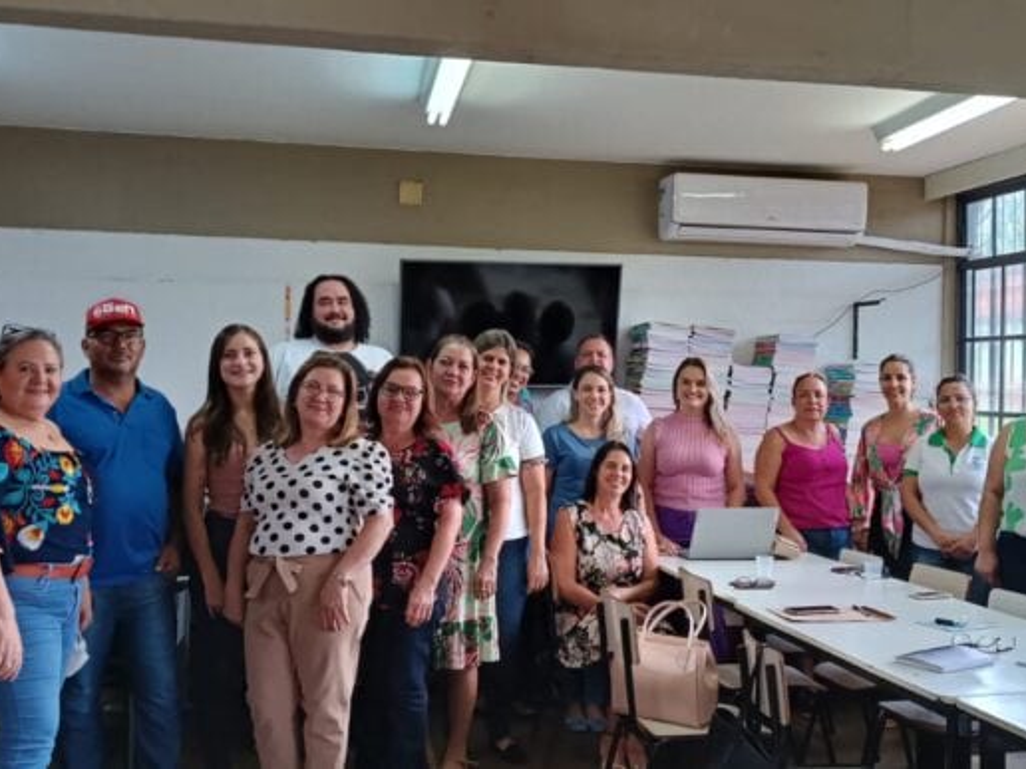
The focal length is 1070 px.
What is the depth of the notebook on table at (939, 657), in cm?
293.2
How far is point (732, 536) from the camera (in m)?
4.50
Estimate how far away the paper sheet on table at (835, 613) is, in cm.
351.4
